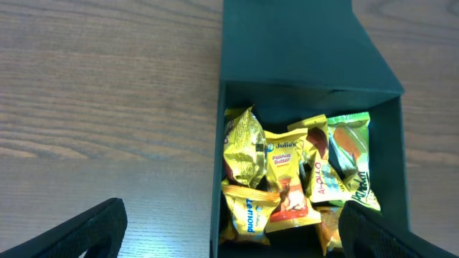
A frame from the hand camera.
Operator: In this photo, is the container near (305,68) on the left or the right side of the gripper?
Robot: Right
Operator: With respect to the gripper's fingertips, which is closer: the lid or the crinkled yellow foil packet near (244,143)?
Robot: The crinkled yellow foil packet
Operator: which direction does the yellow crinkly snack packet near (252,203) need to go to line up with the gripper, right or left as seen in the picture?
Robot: Left
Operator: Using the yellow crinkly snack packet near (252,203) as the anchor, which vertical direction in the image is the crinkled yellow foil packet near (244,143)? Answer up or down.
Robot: Up
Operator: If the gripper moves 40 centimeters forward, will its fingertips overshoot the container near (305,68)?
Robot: Yes
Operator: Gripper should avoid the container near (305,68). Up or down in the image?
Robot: Down
